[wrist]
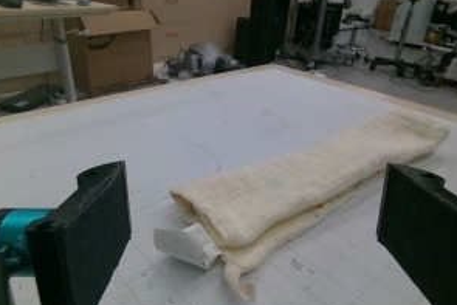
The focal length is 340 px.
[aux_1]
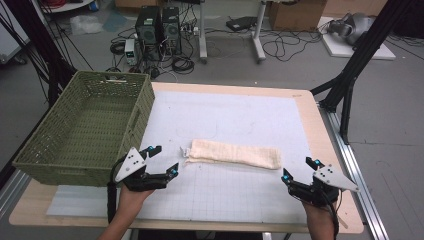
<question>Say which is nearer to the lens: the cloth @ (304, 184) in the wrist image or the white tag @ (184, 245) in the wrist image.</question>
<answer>The white tag.</answer>
